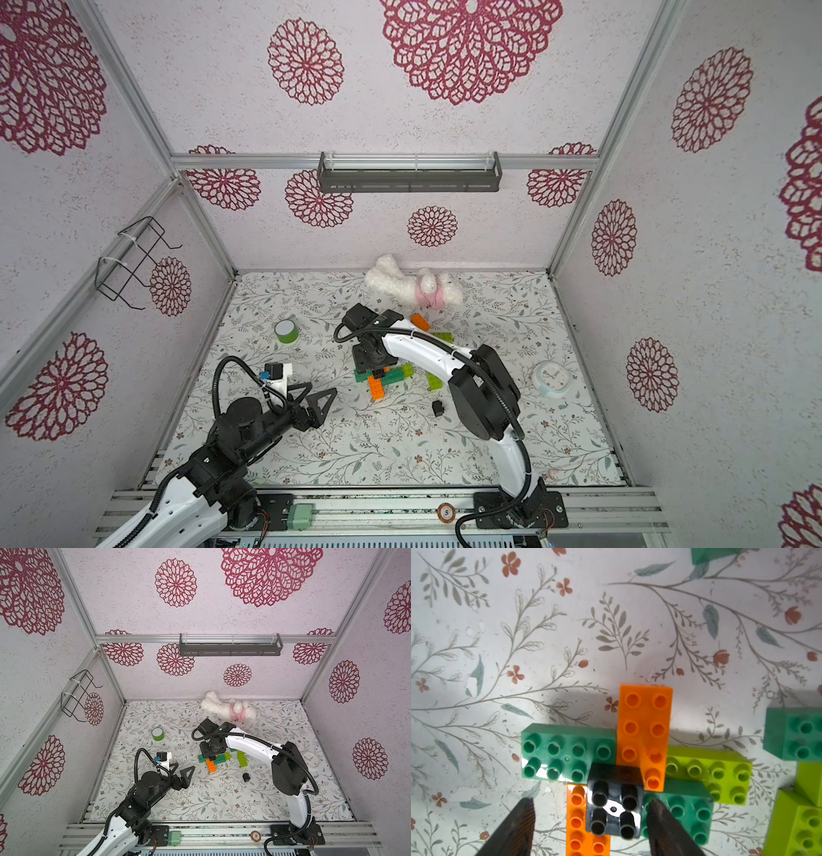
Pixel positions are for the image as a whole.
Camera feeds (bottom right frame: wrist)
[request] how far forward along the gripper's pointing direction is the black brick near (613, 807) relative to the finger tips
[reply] Close to 0.9 centimetres.
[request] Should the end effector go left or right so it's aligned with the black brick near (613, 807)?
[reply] Should be right.
